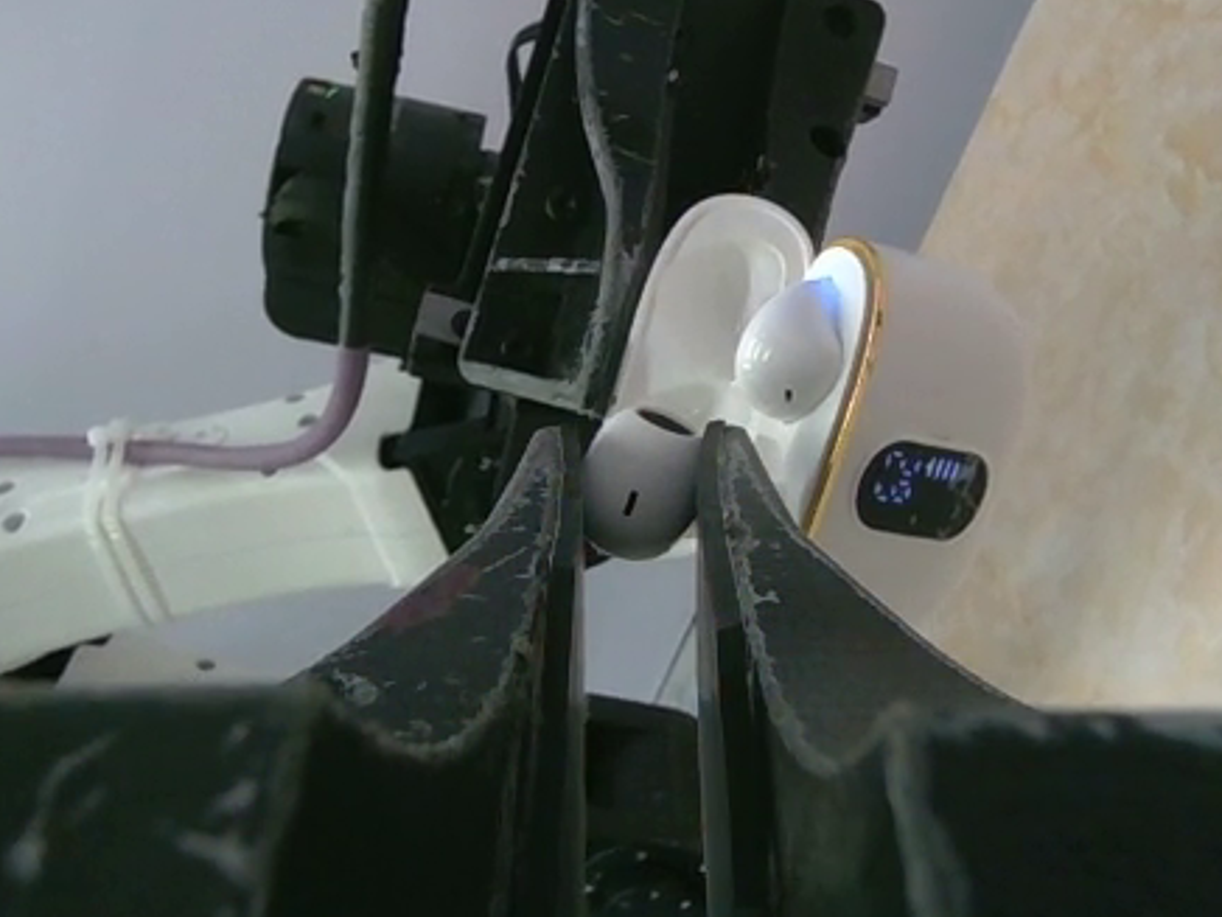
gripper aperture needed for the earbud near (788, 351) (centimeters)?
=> 1.6 centimeters
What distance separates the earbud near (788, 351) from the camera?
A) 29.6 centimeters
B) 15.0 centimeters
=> B
